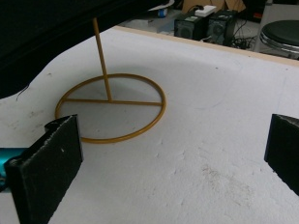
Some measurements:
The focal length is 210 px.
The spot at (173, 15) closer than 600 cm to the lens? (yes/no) yes
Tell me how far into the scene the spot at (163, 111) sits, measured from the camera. 28.4 cm
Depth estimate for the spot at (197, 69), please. 37.5 cm
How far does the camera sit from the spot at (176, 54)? 42.7 cm
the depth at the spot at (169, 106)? 29.7 cm
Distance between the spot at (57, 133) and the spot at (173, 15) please 295.9 cm
